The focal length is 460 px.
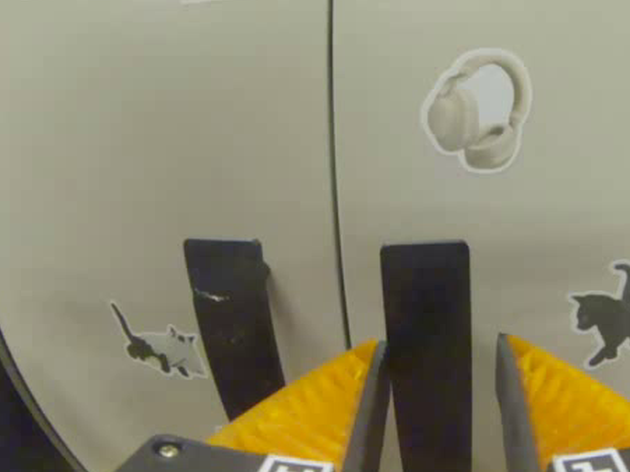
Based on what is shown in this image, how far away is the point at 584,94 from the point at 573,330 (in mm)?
106

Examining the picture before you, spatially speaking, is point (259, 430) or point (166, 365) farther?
point (166, 365)

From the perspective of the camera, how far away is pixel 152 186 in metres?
0.179

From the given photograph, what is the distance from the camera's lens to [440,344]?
0.526 ft

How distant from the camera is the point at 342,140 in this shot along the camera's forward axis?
0.512 feet

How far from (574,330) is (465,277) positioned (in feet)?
0.175

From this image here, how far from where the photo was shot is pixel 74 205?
7.60 inches

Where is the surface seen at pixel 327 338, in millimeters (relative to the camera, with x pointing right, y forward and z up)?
(3, 174, -46)

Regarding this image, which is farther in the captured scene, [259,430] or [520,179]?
[520,179]

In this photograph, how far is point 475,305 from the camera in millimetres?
157

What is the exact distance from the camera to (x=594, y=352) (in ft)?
0.502

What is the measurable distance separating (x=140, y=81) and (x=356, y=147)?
101 mm

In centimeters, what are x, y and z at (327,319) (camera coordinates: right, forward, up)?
(0.4, 17.2, -3.7)

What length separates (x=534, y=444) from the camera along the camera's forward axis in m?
0.082

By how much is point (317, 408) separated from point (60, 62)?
20.4 cm

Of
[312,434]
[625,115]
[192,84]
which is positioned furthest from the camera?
[192,84]

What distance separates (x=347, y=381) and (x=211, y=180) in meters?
0.097

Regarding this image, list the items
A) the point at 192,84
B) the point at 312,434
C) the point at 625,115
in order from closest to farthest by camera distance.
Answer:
the point at 312,434 → the point at 625,115 → the point at 192,84

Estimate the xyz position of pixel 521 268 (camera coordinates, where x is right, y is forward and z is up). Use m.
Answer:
(0.074, 0.152, -0.016)

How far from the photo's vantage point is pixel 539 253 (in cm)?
14.9

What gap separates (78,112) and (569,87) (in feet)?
0.697

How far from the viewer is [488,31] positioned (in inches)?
5.34

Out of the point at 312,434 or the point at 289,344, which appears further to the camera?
the point at 289,344
